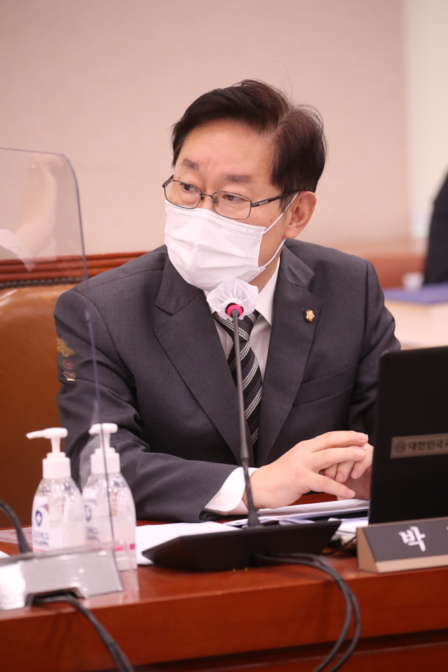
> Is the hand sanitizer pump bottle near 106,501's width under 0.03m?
No
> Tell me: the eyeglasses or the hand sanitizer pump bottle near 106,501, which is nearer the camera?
The hand sanitizer pump bottle sits closer.
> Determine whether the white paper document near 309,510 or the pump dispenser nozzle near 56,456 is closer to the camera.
The pump dispenser nozzle, by the look of it.
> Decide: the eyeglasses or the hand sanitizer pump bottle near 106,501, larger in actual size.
Going with the eyeglasses.
